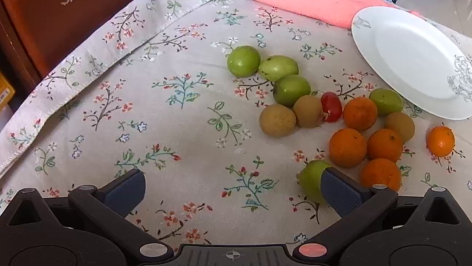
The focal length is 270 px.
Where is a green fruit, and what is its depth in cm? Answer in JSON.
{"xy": [312, 175], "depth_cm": 18.1}
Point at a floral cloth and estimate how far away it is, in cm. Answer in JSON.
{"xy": [175, 116], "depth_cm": 23.8}
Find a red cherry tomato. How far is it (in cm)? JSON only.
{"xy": [331, 106], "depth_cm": 22.8}
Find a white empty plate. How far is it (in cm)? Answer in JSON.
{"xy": [412, 61], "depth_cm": 29.2}
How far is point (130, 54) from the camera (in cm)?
29.5
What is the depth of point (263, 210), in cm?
18.7
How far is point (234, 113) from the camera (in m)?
0.242
